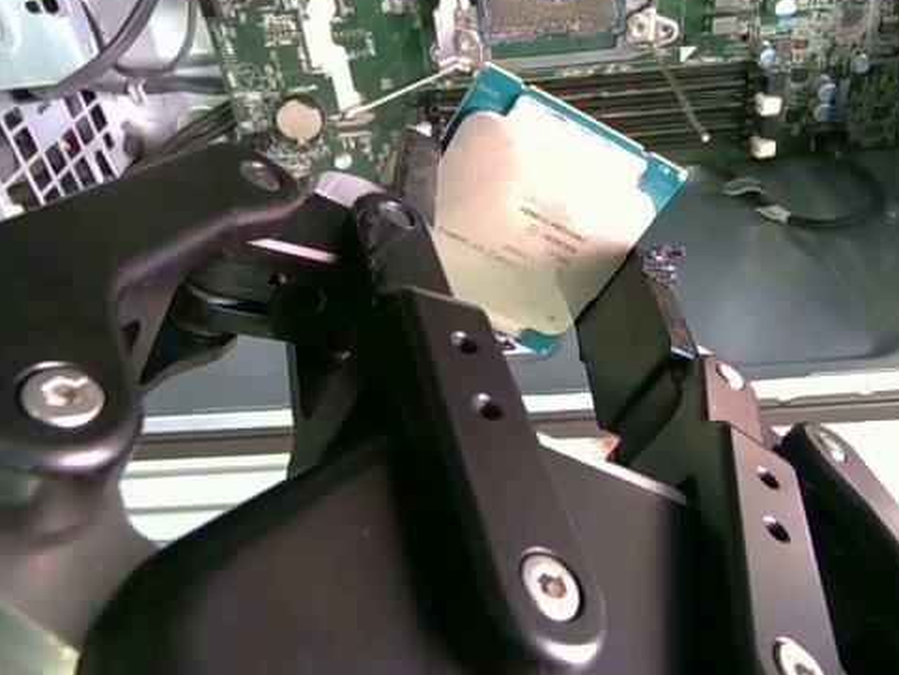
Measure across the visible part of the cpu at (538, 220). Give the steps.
Physical size ≈ 4.1 cm
Edges: (440, 161), (617, 267)
Size in pixels = sqrt((617 - 440)^2 + (267 - 161)^2) = 206 px
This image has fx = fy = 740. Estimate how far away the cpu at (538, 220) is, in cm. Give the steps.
Distance from the camera = focal length * physical size / size in pixels = 740 * 4.1 / 206 = 14.7 cm
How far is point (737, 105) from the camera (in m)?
0.320
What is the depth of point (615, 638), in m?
0.068
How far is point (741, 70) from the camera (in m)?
0.313
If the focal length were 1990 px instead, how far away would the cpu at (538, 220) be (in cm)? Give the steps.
Distance from the camera = focal length * physical size / size in pixels = 1990 * 4.1 / 206 = 39.6 cm
